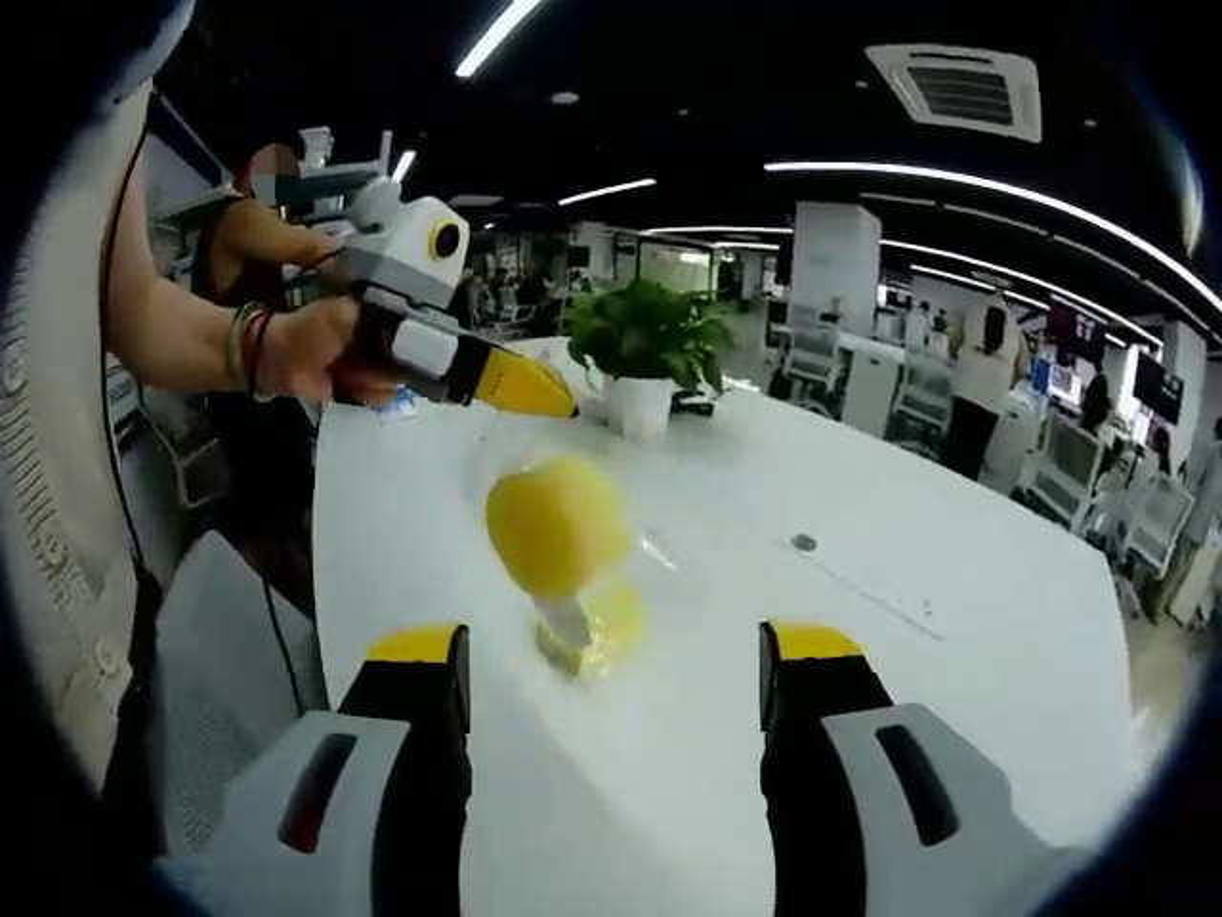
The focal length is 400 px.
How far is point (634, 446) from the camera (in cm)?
80.4
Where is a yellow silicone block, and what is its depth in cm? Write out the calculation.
Location: (558, 526)
Opposite edges: (539, 466), (579, 591)
Span in the image = sqrt((579 - 539)^2 + (591 - 466)^2) = 131 px
True span: about 7.1 cm
Distance from the camera = focal length * true span / span in the image = 400 * 7.1 / 131 = 21.7 cm
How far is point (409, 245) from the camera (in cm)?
18.6
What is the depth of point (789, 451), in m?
0.81
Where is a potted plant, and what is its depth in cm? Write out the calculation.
Location: (652, 339)
Opposite edges: (604, 375), (713, 311)
Span in the image = sqrt((713 - 604)^2 + (375 - 311)^2) = 126 px
True span: about 25.2 cm
Distance from the camera = focal length * true span / span in the image = 400 * 25.2 / 126 = 80.0 cm
